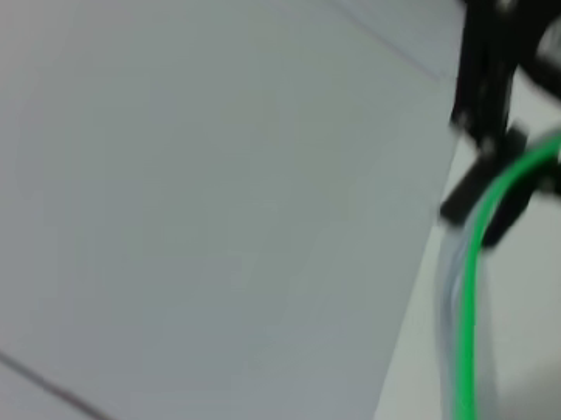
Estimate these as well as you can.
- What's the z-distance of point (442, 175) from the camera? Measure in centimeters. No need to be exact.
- 66 cm.
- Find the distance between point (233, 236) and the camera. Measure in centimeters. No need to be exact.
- 54 cm.
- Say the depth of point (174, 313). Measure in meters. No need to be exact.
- 0.50 m.
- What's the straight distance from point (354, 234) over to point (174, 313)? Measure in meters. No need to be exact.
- 0.15 m.
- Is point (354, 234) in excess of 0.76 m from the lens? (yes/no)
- No.
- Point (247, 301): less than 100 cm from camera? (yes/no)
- Yes.
